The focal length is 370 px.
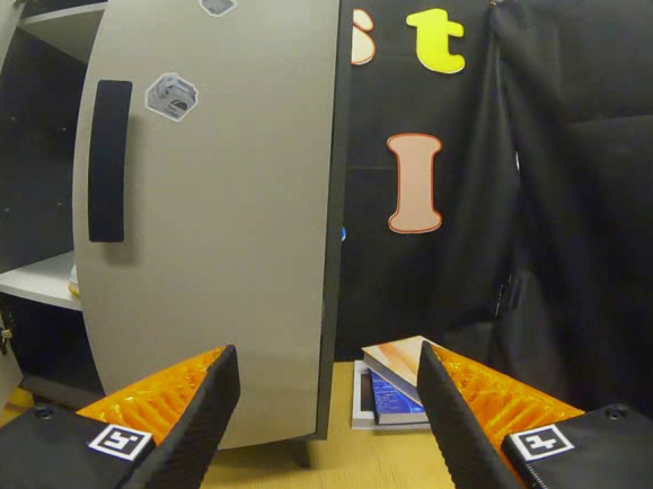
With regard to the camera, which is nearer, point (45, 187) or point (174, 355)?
point (174, 355)

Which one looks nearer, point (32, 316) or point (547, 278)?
point (32, 316)

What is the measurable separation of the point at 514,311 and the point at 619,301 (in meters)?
0.42

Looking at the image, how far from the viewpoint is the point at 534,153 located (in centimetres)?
87.1

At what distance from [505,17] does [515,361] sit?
1.27 meters

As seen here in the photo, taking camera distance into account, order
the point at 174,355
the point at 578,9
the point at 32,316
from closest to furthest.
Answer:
the point at 174,355 < the point at 32,316 < the point at 578,9

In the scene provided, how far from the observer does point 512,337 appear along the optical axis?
39.40 inches

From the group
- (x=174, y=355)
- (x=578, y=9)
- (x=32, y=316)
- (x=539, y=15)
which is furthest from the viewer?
(x=539, y=15)

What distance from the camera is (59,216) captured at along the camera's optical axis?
56.4 cm

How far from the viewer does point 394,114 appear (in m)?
0.98

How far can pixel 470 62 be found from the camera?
0.96 metres

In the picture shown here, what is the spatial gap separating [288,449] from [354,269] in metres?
0.63

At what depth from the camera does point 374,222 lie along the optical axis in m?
1.03

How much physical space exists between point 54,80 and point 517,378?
1.43 metres

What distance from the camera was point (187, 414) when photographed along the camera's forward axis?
96 millimetres

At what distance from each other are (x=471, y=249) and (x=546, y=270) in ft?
0.83

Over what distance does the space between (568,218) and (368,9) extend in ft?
3.04

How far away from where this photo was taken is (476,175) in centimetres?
101.5

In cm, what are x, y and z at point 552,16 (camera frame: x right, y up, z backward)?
(64.3, 69.9, -66.8)

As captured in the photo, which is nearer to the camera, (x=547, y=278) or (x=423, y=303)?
(x=547, y=278)

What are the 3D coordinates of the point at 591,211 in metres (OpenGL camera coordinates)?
(0.624, 0.067, -0.684)

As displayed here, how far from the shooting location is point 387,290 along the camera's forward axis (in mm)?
1075

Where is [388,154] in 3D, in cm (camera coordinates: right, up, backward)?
(18.0, 29.1, -100.0)
